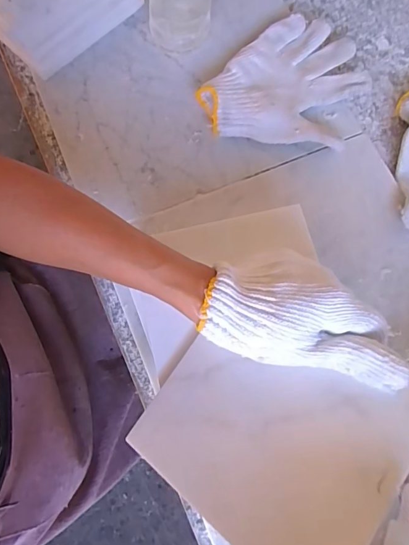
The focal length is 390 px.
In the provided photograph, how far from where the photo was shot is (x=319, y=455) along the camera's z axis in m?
0.269

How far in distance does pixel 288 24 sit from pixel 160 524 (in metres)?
1.121

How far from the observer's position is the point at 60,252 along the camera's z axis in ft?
0.872

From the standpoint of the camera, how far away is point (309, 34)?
435mm

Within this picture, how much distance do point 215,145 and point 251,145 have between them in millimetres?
37

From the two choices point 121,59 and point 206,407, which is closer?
point 206,407

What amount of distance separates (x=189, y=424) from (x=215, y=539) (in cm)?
12.7

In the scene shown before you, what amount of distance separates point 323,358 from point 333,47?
1.151ft

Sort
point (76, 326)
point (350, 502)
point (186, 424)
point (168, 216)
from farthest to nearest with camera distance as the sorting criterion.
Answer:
point (76, 326) > point (168, 216) > point (186, 424) > point (350, 502)

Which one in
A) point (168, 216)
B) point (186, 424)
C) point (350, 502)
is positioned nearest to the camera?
point (350, 502)

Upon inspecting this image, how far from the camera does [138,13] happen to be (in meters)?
0.436

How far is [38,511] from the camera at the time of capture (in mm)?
373

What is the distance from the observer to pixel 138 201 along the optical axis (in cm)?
39.3

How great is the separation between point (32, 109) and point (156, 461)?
380 mm

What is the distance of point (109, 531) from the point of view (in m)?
1.018

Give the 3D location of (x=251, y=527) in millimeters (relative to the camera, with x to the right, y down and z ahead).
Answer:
(27, 159, 261)

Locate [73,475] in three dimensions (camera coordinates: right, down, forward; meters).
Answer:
(-0.140, 0.213, 0.409)

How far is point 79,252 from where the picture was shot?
0.264 metres

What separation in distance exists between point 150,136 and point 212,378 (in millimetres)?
260

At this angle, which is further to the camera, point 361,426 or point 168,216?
point 168,216

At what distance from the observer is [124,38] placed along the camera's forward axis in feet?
1.403

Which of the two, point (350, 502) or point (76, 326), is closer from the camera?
point (350, 502)

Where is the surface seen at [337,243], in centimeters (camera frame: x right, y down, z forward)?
(12.6, -3.0, 40.6)
